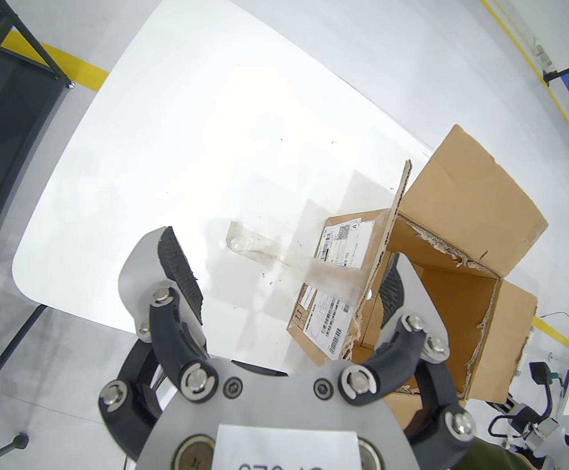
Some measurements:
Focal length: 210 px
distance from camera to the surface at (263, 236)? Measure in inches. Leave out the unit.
15.5

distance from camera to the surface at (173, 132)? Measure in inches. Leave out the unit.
13.4

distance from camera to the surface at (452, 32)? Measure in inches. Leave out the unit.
55.0

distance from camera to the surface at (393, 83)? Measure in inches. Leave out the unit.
49.2

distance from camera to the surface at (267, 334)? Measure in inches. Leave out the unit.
15.7

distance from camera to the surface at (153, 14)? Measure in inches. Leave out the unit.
12.7

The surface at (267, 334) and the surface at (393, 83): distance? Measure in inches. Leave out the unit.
63.1

